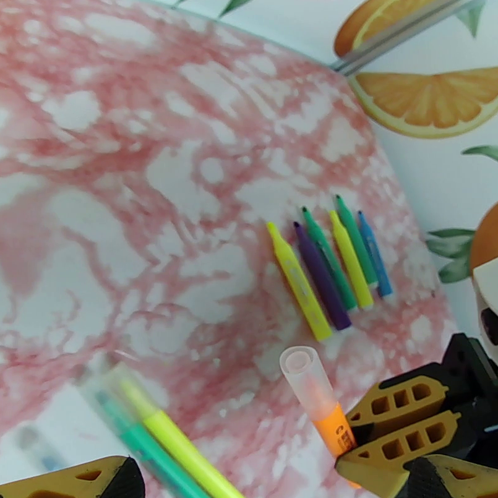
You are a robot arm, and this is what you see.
Prompt: In a horizontally flipped, selfie-style version of this photo, is the blue pen at (384, 286) on the right or left?
Response: left

Prompt: To move the blue pen at (384, 286) away from the middle of the image, do I slide it right or left?
Response: right

Prompt: Which edge of the image, left or right, is the gripper closer to than the purple pen at (321, 277) is?
Response: left

